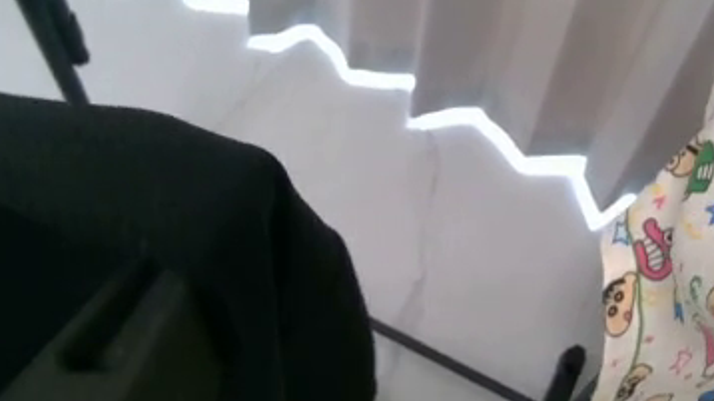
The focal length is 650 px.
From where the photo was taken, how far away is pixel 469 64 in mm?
1303

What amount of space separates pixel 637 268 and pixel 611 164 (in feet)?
2.467

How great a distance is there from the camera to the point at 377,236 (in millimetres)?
1249

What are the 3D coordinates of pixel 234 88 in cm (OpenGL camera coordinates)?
(-25.5, 23.8, -143.5)

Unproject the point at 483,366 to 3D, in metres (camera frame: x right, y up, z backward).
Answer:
(0.220, -0.288, -1.112)

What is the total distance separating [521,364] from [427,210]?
0.347 m

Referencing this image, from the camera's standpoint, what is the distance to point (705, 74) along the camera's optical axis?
0.984 m

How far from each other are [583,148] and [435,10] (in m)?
0.413

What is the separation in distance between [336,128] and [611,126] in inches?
22.10

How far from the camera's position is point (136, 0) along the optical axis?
5.128 ft

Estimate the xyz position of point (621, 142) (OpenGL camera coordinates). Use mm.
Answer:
(505, 111, -1184)

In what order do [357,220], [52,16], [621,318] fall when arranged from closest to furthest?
1. [621,318]
2. [52,16]
3. [357,220]

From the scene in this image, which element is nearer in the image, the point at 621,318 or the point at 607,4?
the point at 621,318

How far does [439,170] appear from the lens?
1.327m

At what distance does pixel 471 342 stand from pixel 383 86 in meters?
0.602

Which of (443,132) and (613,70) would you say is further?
(443,132)

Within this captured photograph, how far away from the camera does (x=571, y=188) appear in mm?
1310

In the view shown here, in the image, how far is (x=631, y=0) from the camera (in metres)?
1.010

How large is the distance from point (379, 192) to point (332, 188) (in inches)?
3.70

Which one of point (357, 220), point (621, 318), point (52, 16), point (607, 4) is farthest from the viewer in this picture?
point (357, 220)

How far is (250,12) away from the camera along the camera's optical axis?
4.846ft

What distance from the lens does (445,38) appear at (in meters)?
1.271
